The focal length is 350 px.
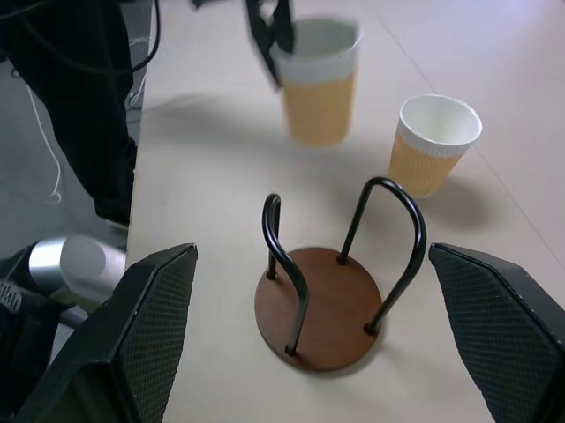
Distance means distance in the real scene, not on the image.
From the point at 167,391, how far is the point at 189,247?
0.038 m

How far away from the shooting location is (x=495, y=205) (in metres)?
0.360

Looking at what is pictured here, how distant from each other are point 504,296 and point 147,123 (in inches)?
17.14

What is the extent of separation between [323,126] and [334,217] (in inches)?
3.65

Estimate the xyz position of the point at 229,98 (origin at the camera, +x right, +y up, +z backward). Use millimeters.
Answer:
(-64, 151, -460)

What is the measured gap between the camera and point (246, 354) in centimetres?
26.7

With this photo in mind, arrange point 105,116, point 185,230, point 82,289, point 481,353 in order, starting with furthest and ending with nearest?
point 105,116, point 82,289, point 185,230, point 481,353

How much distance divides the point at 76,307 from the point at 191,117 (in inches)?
11.79

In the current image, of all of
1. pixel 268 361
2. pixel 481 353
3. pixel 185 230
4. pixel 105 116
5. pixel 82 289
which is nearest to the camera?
pixel 481 353

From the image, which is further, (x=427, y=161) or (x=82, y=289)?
(x=82, y=289)

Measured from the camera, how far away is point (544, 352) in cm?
6.0

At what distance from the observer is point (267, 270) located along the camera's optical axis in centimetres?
30.7

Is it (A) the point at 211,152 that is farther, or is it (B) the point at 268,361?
(A) the point at 211,152

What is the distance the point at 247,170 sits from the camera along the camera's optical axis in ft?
1.261

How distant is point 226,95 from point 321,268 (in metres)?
0.280

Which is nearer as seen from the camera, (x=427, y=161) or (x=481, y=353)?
(x=481, y=353)

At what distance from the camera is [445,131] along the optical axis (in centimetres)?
34.0

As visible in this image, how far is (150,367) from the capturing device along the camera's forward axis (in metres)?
0.068

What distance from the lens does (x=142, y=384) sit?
0.064 metres

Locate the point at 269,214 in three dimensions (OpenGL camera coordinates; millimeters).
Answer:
(-5, -1, -183)

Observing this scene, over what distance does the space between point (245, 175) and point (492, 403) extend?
1.072 ft

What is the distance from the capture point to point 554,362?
0.058m

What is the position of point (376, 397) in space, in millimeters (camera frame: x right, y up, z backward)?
(71, -134, -249)
